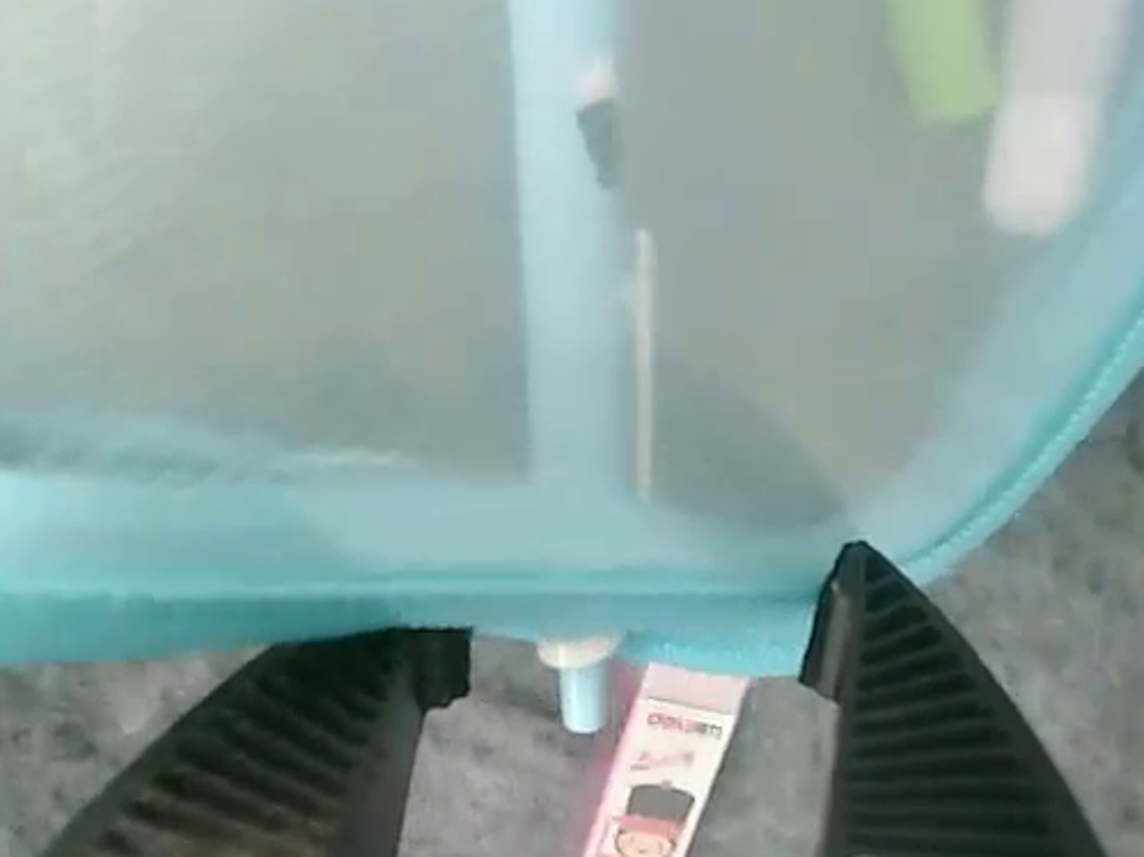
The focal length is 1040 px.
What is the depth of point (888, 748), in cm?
9.5
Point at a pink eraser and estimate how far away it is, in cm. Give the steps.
Location: (684, 713)
Edge pixels: (602, 797), (696, 828)
Size in the image = √((696 − 602)² + (828 − 797)²) = 99 px
True size ≈ 1.6 cm
Depth = focal length × true size / size in the image = 1040 × 1.6 / 99 = 16.8 cm
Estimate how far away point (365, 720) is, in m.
0.100
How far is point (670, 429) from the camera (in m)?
0.147
